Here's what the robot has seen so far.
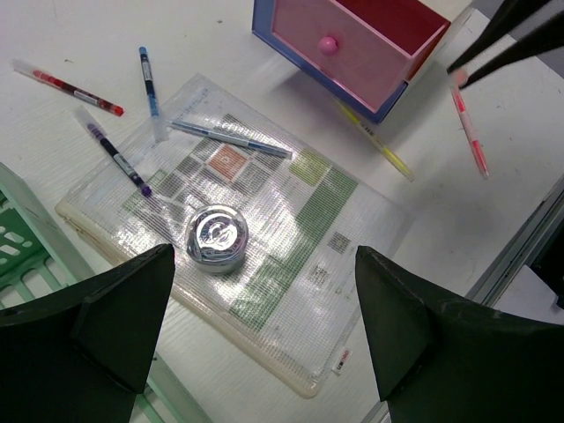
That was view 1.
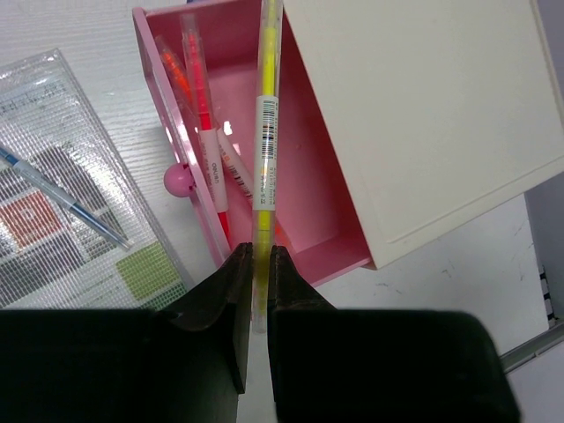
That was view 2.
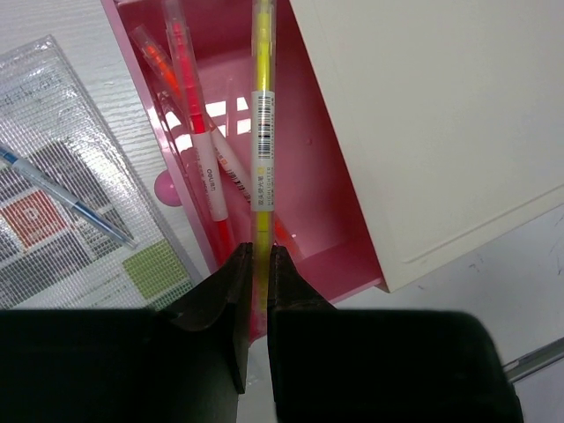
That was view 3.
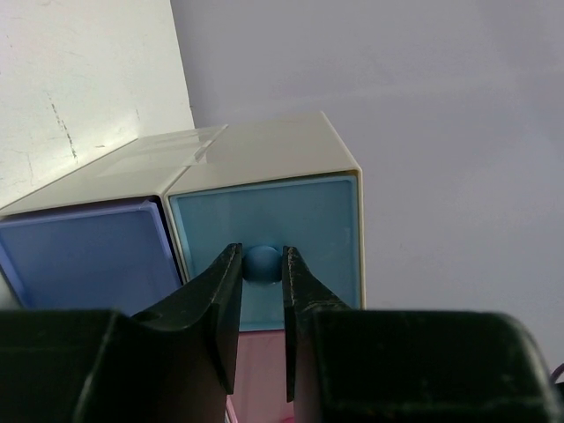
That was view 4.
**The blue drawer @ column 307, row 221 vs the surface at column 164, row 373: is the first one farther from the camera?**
yes

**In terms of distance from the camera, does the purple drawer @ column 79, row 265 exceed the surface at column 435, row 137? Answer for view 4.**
no

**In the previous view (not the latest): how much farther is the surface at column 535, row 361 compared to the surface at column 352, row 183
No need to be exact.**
approx. 243 millimeters

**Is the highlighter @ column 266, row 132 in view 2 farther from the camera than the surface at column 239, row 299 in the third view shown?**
yes

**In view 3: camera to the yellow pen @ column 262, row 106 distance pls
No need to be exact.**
approx. 138 millimeters

